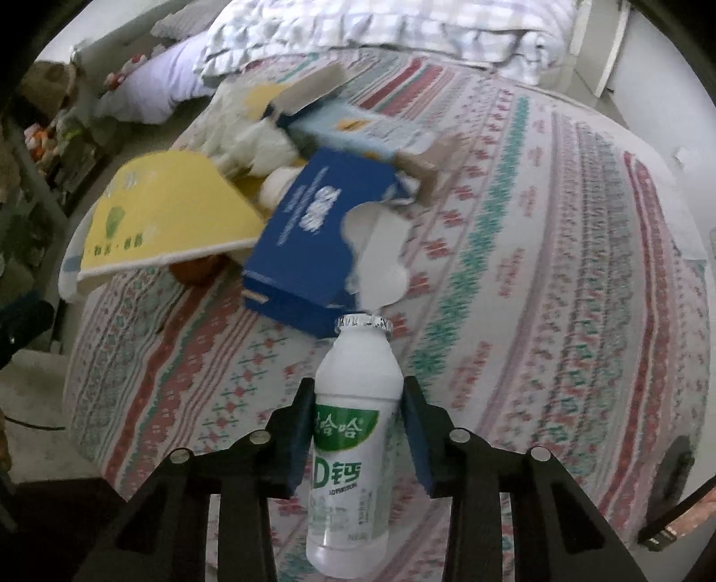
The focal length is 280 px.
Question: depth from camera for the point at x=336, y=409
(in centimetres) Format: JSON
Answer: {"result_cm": 9.7}

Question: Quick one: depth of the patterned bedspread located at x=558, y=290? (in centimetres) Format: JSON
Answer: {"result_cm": 14.4}

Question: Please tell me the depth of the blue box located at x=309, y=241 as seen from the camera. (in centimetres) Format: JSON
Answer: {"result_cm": 12.8}

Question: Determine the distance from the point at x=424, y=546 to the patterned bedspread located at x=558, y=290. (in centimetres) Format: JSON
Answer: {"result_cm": 17.1}

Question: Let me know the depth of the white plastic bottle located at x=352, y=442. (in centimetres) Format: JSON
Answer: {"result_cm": 9.3}

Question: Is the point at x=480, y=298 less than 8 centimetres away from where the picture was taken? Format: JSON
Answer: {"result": false}

